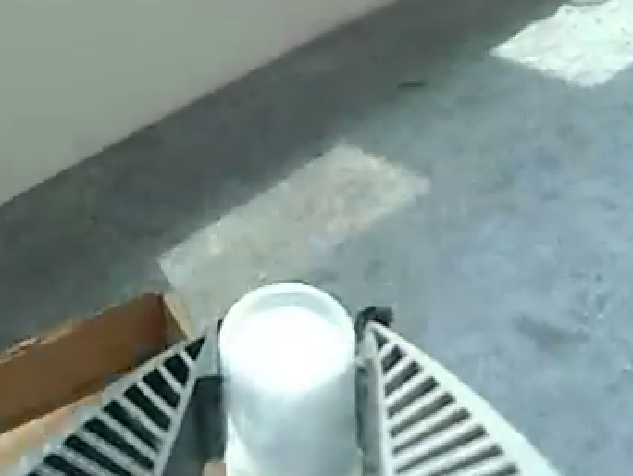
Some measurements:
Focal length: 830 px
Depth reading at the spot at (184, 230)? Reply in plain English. The depth of the spot at (184, 230) is 0.478 meters.
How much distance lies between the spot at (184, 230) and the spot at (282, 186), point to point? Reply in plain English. From the spot at (184, 230) to the spot at (282, 186) it is 0.066 meters.
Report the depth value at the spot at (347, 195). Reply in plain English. In camera coordinates, the spot at (347, 195) has a depth of 0.492 meters.
